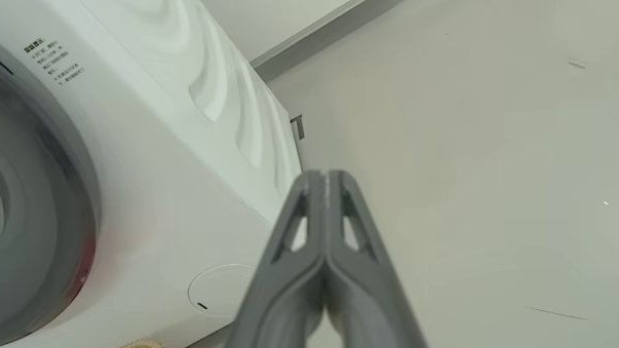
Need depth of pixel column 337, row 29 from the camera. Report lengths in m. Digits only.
1.229
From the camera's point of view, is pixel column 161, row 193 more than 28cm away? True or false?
True.
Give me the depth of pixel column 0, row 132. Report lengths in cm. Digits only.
45.8
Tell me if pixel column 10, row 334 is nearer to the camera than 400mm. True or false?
False.
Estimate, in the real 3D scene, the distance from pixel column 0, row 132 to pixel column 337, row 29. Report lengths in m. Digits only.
0.902
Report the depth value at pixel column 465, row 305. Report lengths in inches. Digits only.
23.1
